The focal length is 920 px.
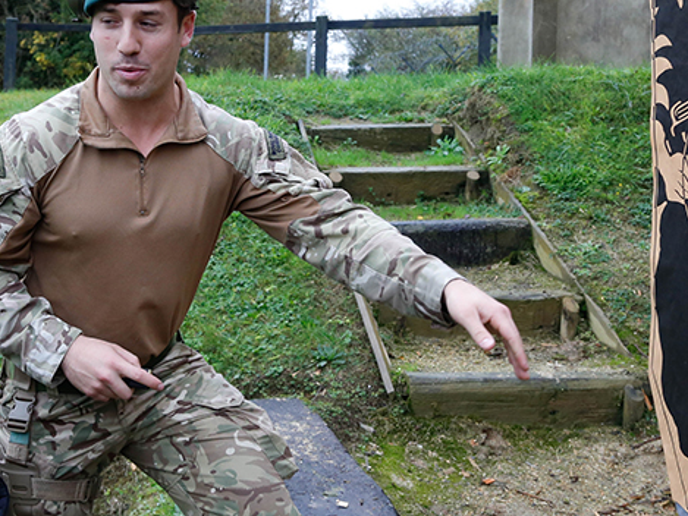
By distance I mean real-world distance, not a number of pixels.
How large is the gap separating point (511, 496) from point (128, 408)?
2140mm

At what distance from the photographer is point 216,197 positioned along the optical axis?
2.70m

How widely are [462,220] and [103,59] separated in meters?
3.57

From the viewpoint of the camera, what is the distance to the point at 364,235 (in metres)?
2.69

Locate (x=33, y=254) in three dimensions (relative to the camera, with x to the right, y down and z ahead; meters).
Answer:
(-0.90, -0.01, 2.57)

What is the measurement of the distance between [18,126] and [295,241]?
89cm

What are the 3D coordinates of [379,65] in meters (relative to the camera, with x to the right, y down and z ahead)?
(0.93, -5.28, 25.24)

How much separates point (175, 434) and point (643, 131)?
5.20 m

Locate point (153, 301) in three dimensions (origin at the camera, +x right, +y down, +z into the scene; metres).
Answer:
(-0.54, 0.12, 2.58)

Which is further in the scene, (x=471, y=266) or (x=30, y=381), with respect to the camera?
(x=471, y=266)

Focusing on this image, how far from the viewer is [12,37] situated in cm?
1272

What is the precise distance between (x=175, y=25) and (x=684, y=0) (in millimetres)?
1385

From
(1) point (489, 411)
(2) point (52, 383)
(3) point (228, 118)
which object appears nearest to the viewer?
(2) point (52, 383)

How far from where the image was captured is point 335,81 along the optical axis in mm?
9603

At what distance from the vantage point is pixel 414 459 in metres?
4.36

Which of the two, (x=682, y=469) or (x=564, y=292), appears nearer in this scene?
(x=682, y=469)

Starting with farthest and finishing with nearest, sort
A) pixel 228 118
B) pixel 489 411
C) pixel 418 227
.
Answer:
pixel 418 227 → pixel 489 411 → pixel 228 118

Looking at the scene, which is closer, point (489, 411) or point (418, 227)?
point (489, 411)

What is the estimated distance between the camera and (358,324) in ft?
17.1

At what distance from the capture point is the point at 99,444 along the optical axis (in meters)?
2.57

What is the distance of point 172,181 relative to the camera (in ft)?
8.54

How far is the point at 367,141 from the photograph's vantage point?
7378mm

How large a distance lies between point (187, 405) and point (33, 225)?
0.68 metres
